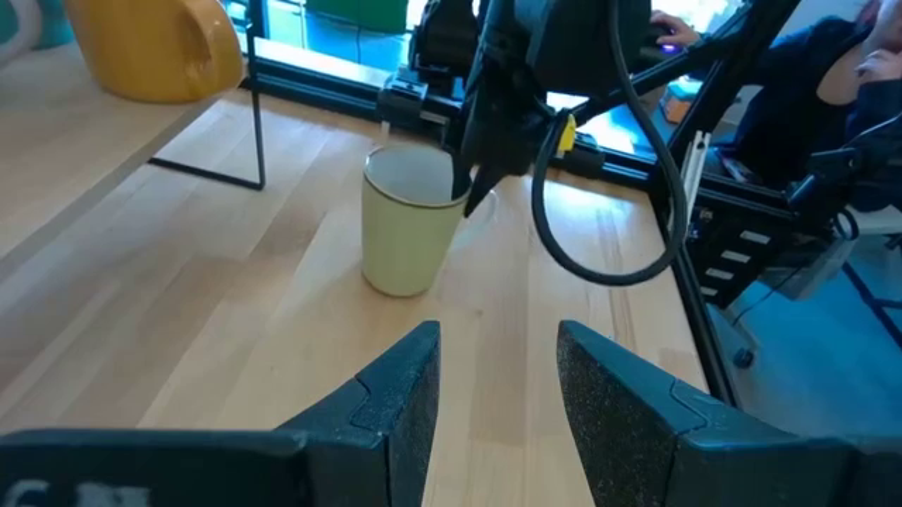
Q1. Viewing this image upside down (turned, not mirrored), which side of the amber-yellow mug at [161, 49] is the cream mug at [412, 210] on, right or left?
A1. left

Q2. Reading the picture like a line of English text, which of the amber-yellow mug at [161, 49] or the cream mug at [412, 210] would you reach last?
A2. the cream mug

